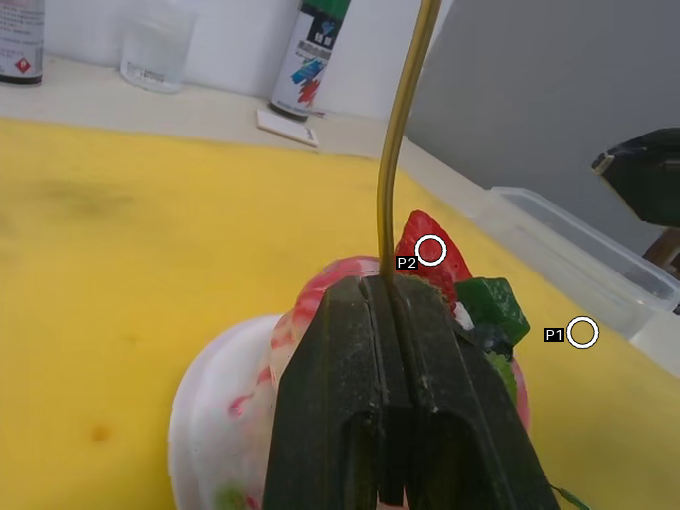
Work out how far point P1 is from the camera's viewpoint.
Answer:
Approximately 35.8 cm.
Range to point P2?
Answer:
Somewhere near 12.0 cm.
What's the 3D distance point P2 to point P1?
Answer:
It comes to 31.1 cm.
